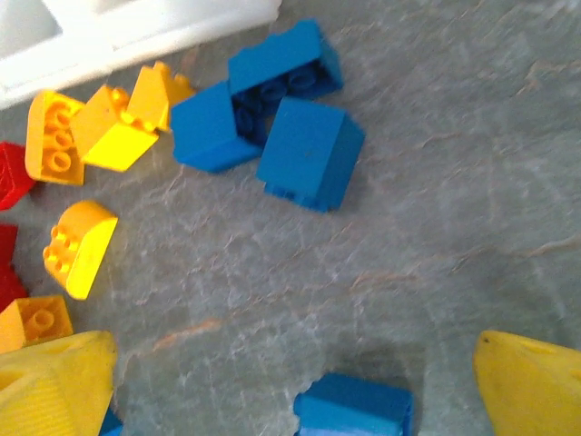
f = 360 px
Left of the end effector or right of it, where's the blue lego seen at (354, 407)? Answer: Right.
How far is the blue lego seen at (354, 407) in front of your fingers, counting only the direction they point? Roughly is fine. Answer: 19 mm.
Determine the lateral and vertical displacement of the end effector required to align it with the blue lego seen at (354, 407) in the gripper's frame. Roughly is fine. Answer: 22 mm to the right, then 50 mm down.
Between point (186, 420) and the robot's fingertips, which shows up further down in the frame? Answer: Point (186, 420).
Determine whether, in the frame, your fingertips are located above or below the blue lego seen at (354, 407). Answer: Above.
